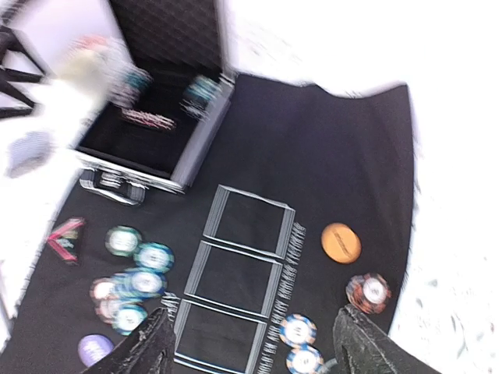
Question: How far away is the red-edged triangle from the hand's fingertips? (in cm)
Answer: The gap from the gripper tips to the red-edged triangle is around 35.8 cm.

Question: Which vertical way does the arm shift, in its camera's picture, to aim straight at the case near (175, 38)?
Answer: To aim directly at the case, the end effector must shift, in its own camera frame, up.

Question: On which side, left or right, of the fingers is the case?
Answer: The side of the gripper that the case is on is the left.

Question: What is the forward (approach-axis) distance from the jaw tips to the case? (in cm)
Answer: To be level with the case, the gripper must still advance 37.6 cm.

